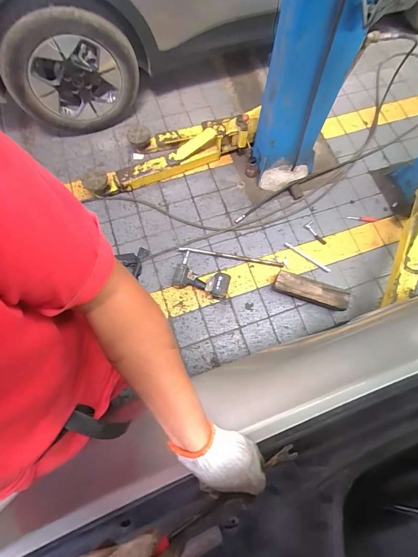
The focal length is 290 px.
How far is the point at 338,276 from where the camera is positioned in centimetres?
149.9

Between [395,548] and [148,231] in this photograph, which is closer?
[395,548]

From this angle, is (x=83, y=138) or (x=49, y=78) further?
(x=83, y=138)

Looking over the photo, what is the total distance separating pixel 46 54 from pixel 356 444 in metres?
2.122

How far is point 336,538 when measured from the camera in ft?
1.343

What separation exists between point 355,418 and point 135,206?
61.50 inches

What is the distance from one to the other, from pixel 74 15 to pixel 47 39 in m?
0.183

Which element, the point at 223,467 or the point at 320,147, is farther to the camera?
the point at 320,147

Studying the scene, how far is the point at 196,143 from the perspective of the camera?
1.711 meters

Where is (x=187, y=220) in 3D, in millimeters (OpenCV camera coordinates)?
(-112, -332, 1656)

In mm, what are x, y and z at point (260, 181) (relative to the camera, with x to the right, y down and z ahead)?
(305, -569, 1682)

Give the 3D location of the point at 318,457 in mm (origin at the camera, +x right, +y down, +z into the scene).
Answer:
(170, 276, 451)

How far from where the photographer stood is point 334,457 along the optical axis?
45.1 cm

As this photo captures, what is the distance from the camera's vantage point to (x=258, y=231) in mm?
1599

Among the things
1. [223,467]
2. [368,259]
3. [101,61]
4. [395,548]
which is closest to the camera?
[223,467]

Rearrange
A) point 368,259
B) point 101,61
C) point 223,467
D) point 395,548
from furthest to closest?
point 101,61
point 368,259
point 395,548
point 223,467

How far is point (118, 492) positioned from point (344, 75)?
1447 millimetres

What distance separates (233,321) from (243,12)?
1.735m

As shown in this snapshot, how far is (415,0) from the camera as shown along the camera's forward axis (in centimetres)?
147.2

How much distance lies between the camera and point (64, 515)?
470 millimetres

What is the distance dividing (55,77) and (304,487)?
6.885 feet

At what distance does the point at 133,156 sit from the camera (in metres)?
1.882

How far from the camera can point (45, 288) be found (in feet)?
0.898
